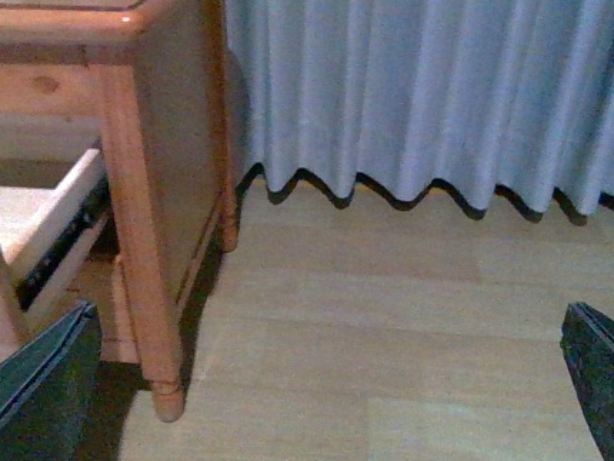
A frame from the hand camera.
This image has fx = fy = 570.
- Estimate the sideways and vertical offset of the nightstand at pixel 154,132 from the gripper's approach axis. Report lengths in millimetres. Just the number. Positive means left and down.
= (+125, +139)
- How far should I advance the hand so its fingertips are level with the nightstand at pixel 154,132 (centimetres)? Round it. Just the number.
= 40
